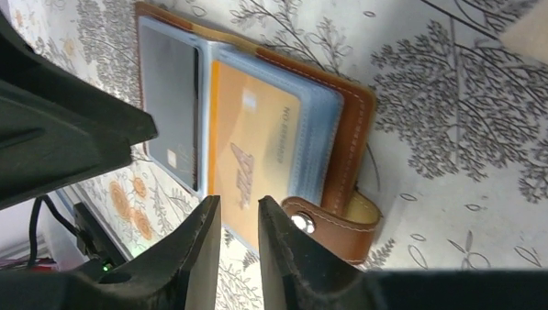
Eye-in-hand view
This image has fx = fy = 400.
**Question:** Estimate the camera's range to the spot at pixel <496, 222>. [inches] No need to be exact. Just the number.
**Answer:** 5

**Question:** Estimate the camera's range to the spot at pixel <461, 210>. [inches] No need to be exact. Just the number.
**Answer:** 5

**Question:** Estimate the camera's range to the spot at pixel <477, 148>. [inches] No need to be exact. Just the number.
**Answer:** 5

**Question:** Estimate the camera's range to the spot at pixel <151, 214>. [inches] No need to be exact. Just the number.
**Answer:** 12

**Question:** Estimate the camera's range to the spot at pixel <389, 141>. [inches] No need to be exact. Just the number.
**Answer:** 6

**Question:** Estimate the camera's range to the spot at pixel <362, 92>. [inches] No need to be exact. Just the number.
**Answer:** 6

